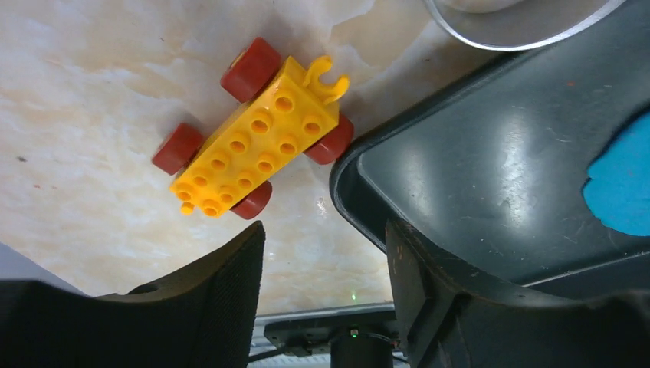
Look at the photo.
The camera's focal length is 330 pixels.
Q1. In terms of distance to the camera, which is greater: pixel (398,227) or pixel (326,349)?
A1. pixel (326,349)

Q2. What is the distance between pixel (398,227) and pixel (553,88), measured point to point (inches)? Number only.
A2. 4.1

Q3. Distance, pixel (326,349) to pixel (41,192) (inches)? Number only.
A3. 11.5

